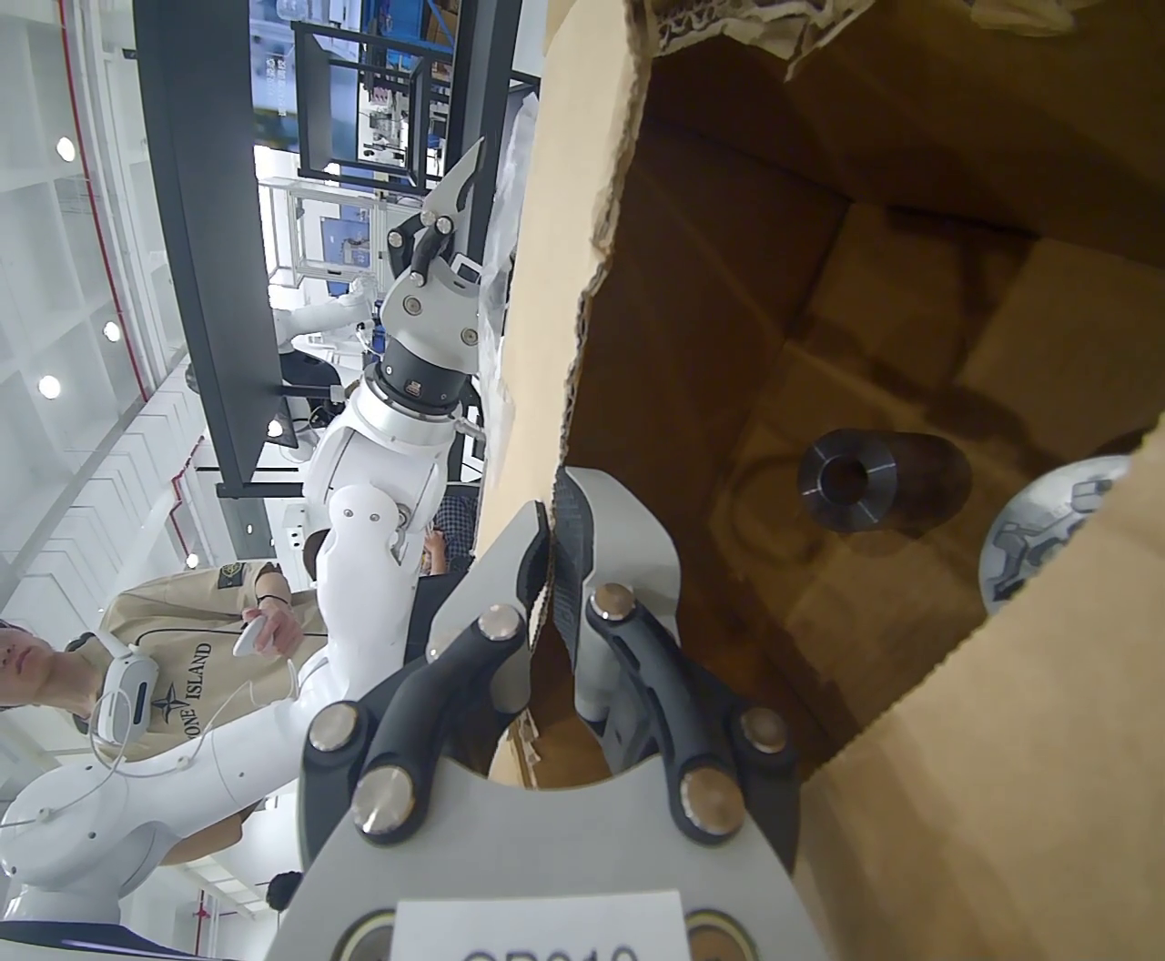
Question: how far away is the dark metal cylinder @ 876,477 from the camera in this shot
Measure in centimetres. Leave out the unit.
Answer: 15.1

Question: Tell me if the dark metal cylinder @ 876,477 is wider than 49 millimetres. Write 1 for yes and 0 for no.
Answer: 0

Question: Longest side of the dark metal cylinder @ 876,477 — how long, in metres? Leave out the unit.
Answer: 0.063

